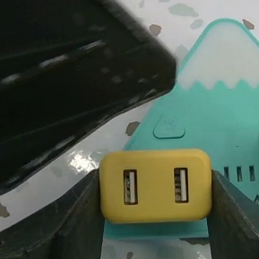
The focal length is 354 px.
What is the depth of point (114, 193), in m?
0.124
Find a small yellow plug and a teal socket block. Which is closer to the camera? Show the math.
Small yellow plug: at (155, 185), depth ≈ 12.5 cm
Teal socket block: at (225, 78), depth ≈ 18.3 cm
Comparison: 12.5 < 18.3
Answer: small yellow plug
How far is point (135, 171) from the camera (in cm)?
12.7
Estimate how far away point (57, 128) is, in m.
0.092
